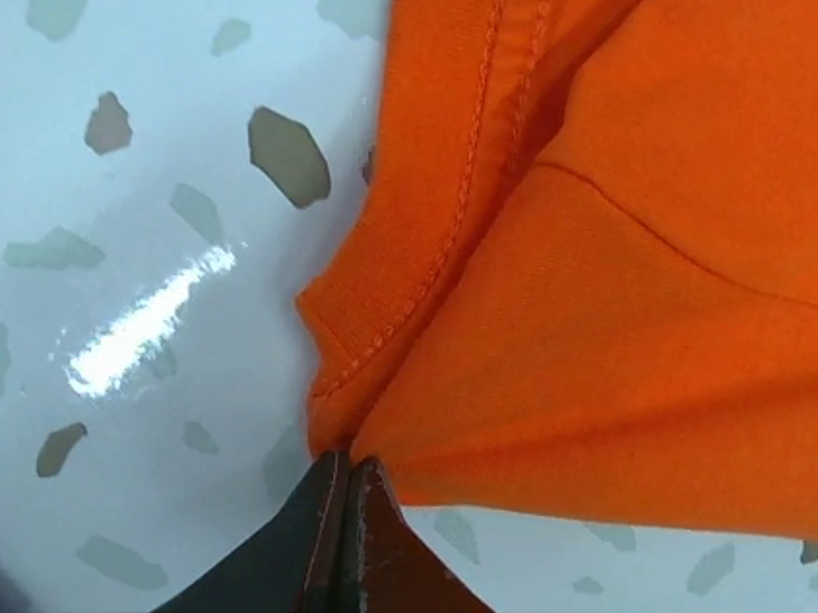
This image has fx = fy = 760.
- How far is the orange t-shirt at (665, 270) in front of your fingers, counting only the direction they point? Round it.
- Estimated 3 cm.
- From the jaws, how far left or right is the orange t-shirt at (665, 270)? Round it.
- 6 cm right to line up with the orange t-shirt at (665, 270).
